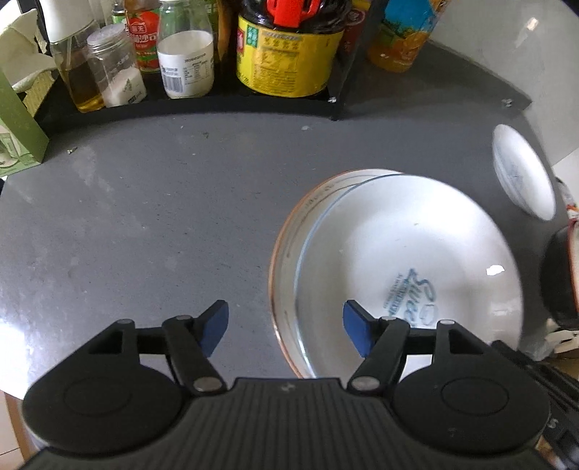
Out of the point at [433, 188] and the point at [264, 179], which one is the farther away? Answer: the point at [264, 179]
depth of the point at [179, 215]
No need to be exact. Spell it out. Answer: twenty-one centimetres
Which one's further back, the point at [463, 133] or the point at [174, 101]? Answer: the point at [463, 133]
